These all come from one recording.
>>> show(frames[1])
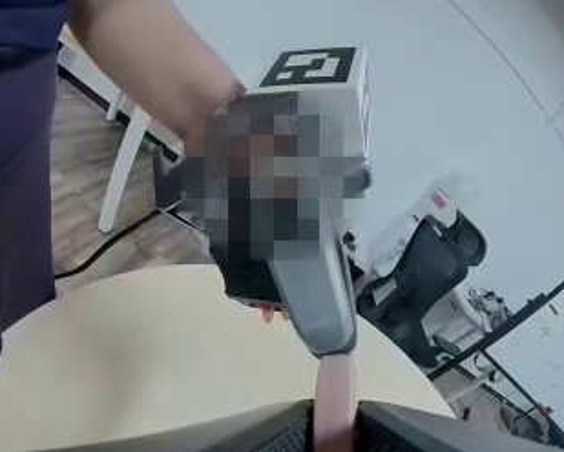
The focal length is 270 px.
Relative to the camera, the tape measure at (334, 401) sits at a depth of 0.09 meters.
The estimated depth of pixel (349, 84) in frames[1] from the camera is 0.15 meters.
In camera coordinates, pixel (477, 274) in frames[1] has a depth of 1.86 meters.
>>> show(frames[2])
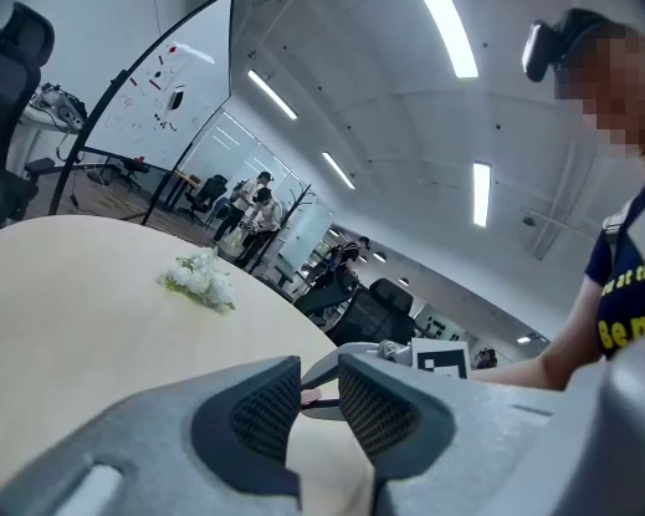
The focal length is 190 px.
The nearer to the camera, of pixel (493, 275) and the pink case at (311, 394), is the pink case at (311, 394).
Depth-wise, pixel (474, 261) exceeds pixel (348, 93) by 0.43 meters.
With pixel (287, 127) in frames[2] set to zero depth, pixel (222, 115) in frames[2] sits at -1.00 meters.
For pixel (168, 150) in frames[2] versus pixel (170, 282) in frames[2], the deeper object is pixel (168, 150) in frames[2].
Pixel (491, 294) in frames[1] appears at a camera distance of 1.70 meters.
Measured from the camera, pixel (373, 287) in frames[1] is 1.46 meters away.
